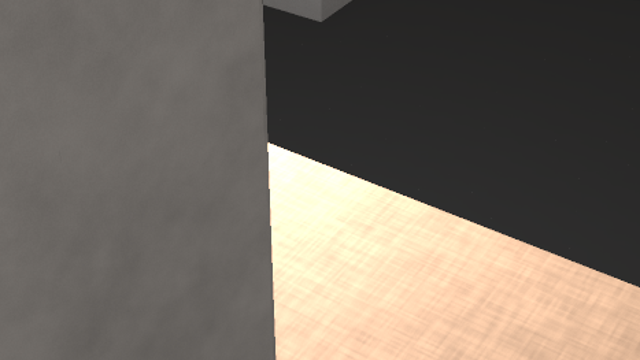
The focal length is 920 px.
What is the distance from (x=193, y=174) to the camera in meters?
0.456

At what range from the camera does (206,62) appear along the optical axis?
43.0cm

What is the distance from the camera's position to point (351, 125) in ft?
8.985

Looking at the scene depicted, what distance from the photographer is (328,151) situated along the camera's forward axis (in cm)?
263.2

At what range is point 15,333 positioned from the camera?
1.325 ft

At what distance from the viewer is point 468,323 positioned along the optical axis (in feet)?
2.998

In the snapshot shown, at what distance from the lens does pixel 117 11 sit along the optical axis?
376mm
